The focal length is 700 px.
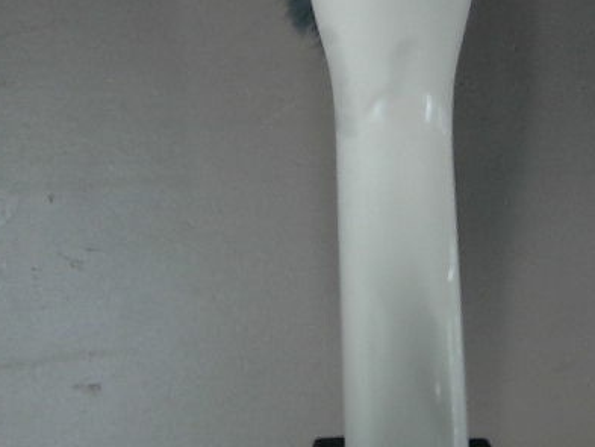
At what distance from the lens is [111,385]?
257 millimetres

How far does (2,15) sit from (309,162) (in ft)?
0.361

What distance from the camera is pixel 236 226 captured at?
251 millimetres

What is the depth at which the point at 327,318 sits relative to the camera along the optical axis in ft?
0.850

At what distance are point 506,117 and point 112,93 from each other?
0.138m

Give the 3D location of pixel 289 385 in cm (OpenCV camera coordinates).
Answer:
(-0.3, 6.0, 26.2)

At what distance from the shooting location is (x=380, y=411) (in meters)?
0.135

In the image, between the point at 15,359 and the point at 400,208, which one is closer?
the point at 400,208

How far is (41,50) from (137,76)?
0.031m

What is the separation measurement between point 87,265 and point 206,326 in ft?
0.152

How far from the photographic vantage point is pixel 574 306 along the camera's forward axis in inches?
10.47

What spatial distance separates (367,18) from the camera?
138 millimetres

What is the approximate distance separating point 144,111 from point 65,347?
0.087 meters

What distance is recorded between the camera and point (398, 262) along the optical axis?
13.6 centimetres

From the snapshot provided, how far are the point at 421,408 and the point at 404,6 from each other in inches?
3.07

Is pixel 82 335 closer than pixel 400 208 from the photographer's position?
No

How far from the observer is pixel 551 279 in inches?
10.37

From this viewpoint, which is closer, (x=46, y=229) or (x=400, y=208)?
(x=400, y=208)

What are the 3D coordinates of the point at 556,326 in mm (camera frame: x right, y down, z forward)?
(100, 40, 267)

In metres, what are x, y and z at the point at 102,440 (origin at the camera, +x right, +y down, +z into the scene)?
(-0.070, 0.078, 0.260)

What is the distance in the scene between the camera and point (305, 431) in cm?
26.5
